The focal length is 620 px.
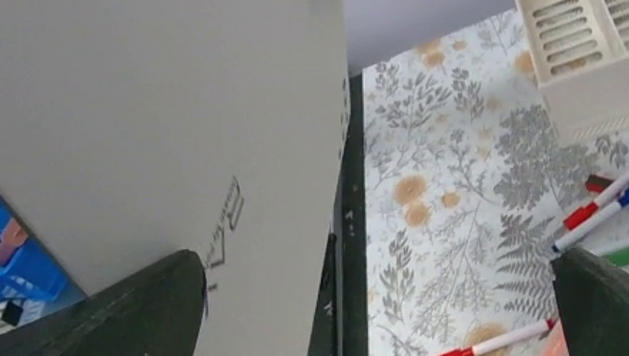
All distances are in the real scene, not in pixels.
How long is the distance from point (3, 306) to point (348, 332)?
1.834 ft

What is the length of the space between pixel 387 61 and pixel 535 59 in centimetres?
25.1

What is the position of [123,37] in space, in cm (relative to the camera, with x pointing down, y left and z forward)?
(-2.9, 3.8, 13.0)

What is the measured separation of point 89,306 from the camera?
105 millimetres

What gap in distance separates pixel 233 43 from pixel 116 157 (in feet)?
0.222

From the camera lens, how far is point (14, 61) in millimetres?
103

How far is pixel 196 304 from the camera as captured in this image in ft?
0.474

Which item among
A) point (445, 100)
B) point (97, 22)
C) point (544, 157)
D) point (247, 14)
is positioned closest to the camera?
point (97, 22)

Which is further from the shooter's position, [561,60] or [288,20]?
[561,60]

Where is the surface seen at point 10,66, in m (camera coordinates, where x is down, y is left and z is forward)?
(-0.018, 0.047, 0.102)

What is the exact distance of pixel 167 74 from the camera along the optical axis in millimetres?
148

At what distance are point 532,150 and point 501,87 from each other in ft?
0.387

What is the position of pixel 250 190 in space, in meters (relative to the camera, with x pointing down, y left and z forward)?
(0.004, 0.020, 0.202)

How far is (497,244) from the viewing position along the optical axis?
58.0 cm

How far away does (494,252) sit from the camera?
22.66 inches

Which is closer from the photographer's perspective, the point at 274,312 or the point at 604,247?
the point at 274,312

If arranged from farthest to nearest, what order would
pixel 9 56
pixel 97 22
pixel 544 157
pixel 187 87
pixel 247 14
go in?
pixel 544 157 > pixel 247 14 > pixel 187 87 > pixel 97 22 > pixel 9 56

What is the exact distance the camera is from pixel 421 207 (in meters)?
0.661

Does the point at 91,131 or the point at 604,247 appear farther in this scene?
the point at 604,247

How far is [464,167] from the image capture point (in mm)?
664

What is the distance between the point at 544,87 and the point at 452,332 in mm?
241

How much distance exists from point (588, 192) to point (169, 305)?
0.524 meters

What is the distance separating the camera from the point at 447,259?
1.965ft
